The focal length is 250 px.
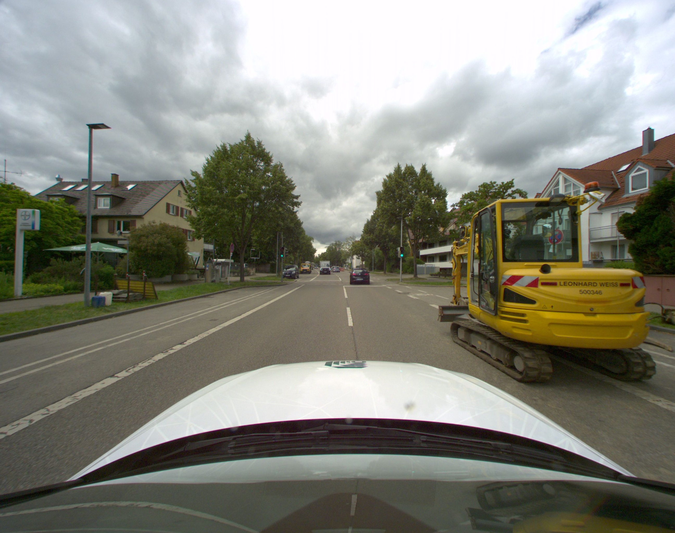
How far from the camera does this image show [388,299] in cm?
1181

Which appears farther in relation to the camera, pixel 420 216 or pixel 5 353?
pixel 420 216

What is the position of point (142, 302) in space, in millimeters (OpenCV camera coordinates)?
(-7701, 1406, 9730)

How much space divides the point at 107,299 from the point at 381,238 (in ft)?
121

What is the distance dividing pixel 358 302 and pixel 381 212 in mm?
16911

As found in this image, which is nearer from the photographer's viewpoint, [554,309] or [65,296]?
[554,309]

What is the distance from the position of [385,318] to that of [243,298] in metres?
7.87

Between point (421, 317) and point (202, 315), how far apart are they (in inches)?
273

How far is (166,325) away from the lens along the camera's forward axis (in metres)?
6.65

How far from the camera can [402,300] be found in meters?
11.6

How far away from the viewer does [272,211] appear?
69.8 feet

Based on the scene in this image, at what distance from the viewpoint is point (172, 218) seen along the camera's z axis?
30356 millimetres

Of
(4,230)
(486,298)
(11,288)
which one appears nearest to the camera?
(486,298)

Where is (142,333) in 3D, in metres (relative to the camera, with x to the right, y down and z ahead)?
(-4.63, 1.57, 5.85)

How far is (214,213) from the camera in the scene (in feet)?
54.7

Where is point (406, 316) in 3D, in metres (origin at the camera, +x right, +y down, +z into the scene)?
(1.94, 1.55, 7.63)

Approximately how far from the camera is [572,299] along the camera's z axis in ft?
10.1

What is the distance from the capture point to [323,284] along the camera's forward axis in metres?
22.8

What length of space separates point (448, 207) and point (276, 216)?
19.0 metres

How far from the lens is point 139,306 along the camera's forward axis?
9.15 meters

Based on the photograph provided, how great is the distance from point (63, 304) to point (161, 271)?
30.9 ft

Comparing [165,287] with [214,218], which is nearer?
[165,287]

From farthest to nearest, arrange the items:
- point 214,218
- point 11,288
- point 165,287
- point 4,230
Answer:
point 4,230 > point 214,218 > point 165,287 > point 11,288
